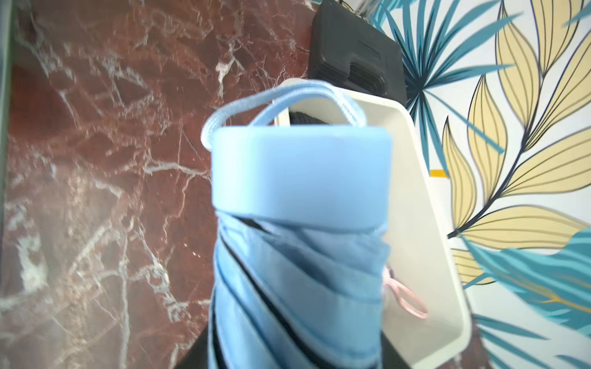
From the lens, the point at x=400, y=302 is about 293 mm away.
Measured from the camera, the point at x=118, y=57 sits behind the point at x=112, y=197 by 47 mm.
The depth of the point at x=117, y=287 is 234 mm.
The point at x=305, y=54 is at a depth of 468 mm.
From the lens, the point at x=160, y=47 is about 332 mm away.
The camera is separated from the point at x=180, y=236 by 272 mm.
